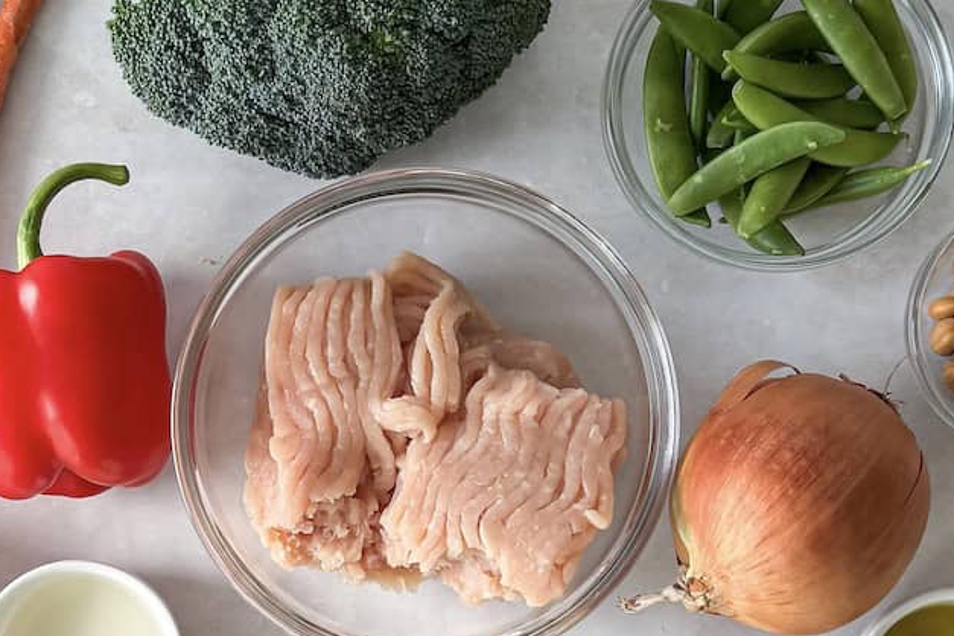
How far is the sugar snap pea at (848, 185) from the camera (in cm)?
64.0
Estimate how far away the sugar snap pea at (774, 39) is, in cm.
63.5
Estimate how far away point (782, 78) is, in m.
0.626
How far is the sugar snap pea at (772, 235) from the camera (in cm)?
64.6
